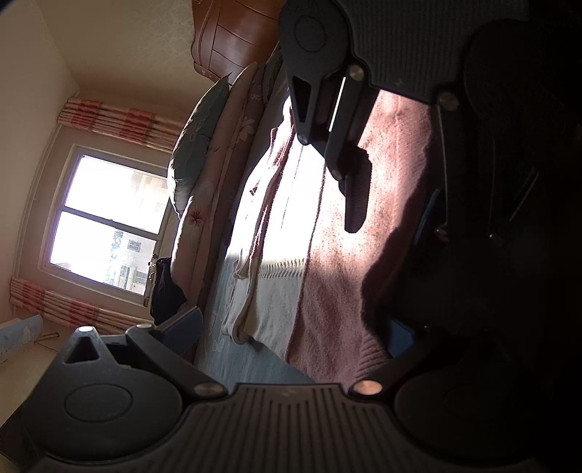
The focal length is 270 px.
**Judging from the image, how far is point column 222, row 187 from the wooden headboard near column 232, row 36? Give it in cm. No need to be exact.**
101 cm

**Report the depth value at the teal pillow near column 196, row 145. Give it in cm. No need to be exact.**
111 cm

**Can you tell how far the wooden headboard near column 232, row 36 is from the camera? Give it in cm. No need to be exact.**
125 cm

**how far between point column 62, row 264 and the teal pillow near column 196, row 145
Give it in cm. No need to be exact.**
240 cm

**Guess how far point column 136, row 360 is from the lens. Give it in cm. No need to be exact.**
8 cm

